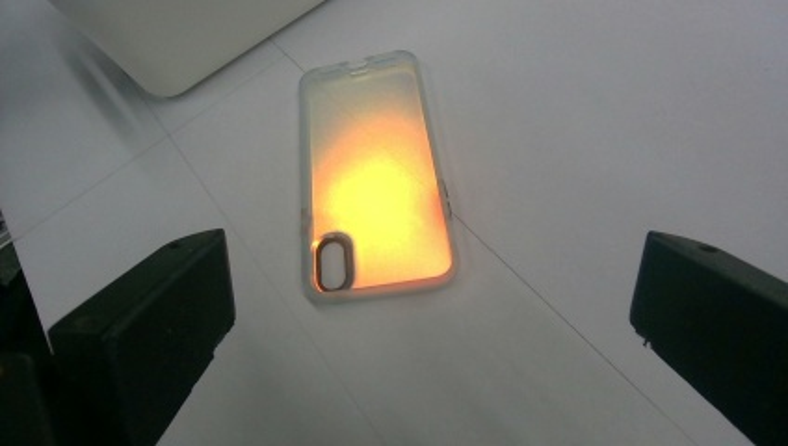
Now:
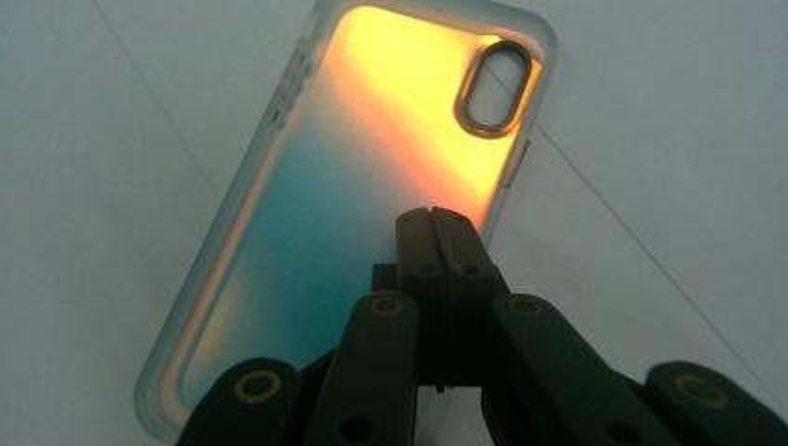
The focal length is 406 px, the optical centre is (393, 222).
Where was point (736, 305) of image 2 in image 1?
[648, 368]
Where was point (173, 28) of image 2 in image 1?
[268, 215]
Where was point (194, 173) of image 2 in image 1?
[285, 307]
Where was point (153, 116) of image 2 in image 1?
[257, 271]
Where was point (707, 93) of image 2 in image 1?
[606, 231]
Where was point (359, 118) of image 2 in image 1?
[390, 263]
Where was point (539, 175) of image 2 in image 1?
[509, 291]
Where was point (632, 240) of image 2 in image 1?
[574, 329]
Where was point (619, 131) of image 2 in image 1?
[556, 259]
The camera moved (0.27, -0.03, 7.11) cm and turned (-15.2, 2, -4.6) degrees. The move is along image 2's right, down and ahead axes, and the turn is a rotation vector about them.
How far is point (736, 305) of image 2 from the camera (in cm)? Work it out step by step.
Match in image 1: (648, 368)
Lens distortion: small
Without the rotation = (648, 368) rotated by (15.2, -2, 4.6) degrees = (607, 270)
Parallax in x = 607 - 736 = -129 px
Pixels from centre = 607 - 393 = 214 px
Depth = (focal length * move right - pixels from centre * move ahead) / parallax = (406 * 0.27 - 214 * 7.11) / (-129) = (109.62 - 1521.54) / (-129) = -1411.92 / (-129) = 10.9 cm
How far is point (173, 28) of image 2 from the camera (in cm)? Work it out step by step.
Match in image 1: (268, 215)
Lens distortion: small
Without the rotation = (268, 215) rotated by (15.2, -2, 4.6) degrees = (252, 92)
Parallax in x = 252 - 173 = 79 px
Pixels from centre = 252 - 393 = -141 px
Depth = (focal length * move right - pixels from centre * move ahead) / parallax = (406 * 0.27 - (-141) * 7.11) / 79 = (109.62 - (-1002.51)) / 79 = 1112.13 / 79 = 14.1 cm
